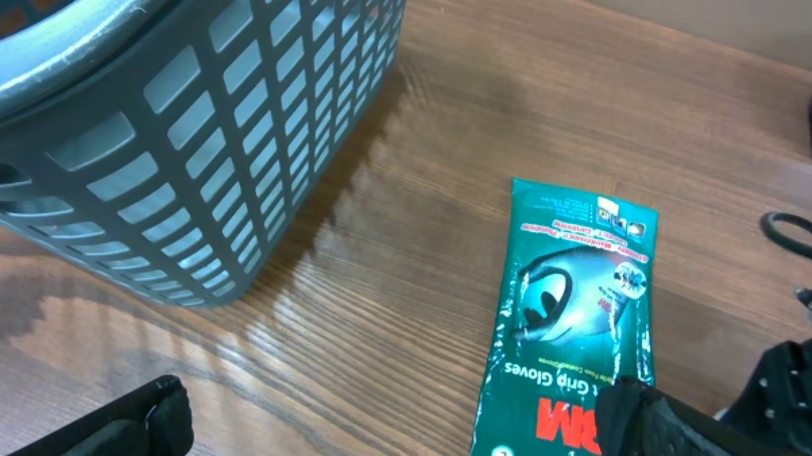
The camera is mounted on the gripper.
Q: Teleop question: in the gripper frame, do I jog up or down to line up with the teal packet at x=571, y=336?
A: Down.
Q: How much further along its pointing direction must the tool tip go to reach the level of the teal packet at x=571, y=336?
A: 21 centimeters.
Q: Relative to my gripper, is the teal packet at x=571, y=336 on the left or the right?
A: Right.
